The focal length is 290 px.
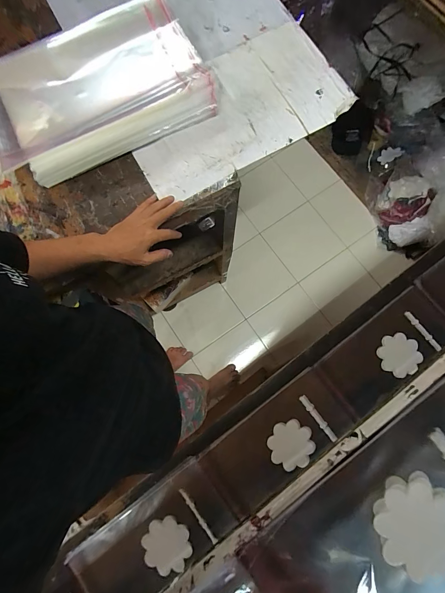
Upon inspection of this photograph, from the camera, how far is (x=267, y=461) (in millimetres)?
778

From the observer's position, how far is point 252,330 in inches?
53.00

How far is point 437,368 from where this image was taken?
463 mm

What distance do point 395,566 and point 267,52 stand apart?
0.953 m

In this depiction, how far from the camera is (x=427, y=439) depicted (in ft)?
1.438

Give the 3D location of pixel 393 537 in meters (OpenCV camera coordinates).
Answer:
(0.232, 0.329, 0.412)

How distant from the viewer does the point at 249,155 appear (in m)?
0.572

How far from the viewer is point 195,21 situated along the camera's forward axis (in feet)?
2.175

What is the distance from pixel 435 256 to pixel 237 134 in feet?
2.471

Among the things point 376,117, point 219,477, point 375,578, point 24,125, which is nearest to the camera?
point 375,578

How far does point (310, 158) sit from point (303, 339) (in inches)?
37.27

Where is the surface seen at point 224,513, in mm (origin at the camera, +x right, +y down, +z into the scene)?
(4, 538, 739)

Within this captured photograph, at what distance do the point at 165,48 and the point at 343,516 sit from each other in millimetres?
900

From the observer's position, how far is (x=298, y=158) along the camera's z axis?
150.9 cm

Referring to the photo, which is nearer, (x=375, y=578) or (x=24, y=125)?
(x=375, y=578)

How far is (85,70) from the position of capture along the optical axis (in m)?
0.596

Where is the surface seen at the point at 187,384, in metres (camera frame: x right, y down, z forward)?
(-0.089, 0.220, 0.733)

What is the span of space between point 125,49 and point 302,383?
0.911m

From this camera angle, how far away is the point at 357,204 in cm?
149.5

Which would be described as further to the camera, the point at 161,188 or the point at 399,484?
the point at 161,188

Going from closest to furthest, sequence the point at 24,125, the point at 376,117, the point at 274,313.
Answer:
1. the point at 24,125
2. the point at 274,313
3. the point at 376,117

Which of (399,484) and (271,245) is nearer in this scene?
(399,484)

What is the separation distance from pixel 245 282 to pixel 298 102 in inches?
33.90
